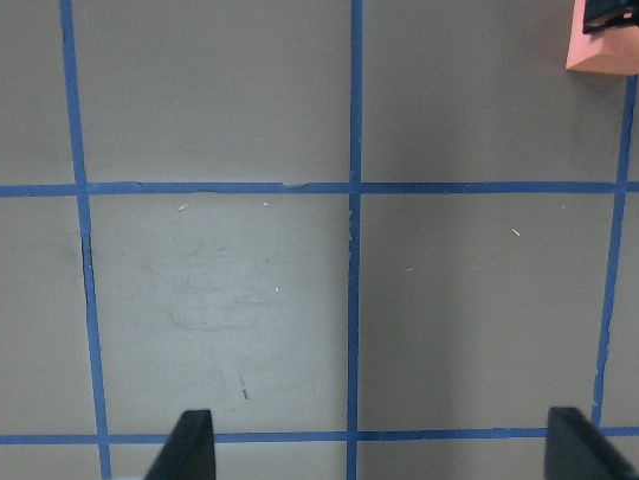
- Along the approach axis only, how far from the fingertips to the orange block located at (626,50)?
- Looks like 11.8 inches.
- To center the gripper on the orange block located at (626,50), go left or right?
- right
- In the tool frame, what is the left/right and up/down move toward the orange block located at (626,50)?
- Go 7.8 inches right and 6.2 inches up.
